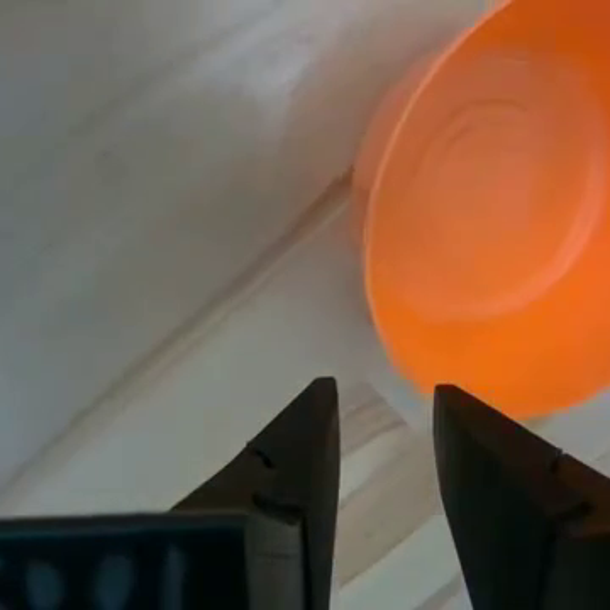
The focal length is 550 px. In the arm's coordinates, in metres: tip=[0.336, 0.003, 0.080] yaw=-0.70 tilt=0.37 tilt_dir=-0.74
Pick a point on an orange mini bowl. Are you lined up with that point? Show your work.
Orange mini bowl: pixel (554, 168)
Spot straight below the gripper: (293, 293)
Gap right in the image ≈ 0.089 m
Gap up in the image ≈ 0.036 m
Image right, in the arm's axes = (cos(yaw), sin(yaw)) = (cos(-0.70), sin(-0.70)) = (0.765, -0.644)
Image up, in the arm's axes = (-sin(yaw), cos(yaw)) = (0.644, 0.765)
Move = gap right × image right + gap up × image up = 0.089 × (0.765, -0.644) + 0.036 × (0.644, 0.765) = (0.091, -0.030) m
New position = tip + move = (0.336, 0.003) + (0.091, -0.030) = (0.427, -0.027) m
Length of the move = √(0.091² + (-0.030)²) = 0.096 m
Lined up (within 0.02 m)? 0.096 ≥ 0.02, so no
